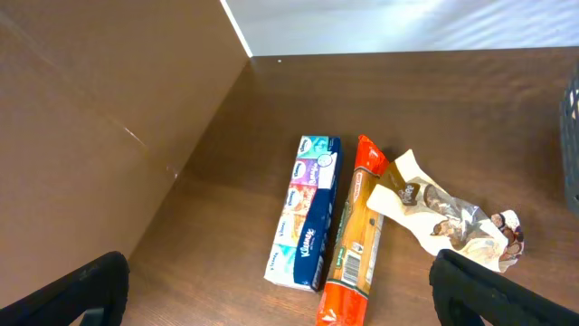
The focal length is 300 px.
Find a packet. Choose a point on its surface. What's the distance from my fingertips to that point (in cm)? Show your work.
Where the fingertips would meet: at (287, 267), depth ≈ 9.5 cm
Packet: at (345, 297), depth ≈ 38.0 cm
Forward = object depth - fingertip depth = 38.0 - 9.5 = 28.5 cm
Right of the fingertips ≈ 7.2 cm
Down from the fingertips ≈ 14.1 cm
Total distance = √(forward² + right² + down²) = √(28.5² + 7.2² + 14.1²) = 32.6 cm
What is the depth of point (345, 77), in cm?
69.8
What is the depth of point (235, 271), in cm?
51.5
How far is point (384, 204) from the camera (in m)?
0.40
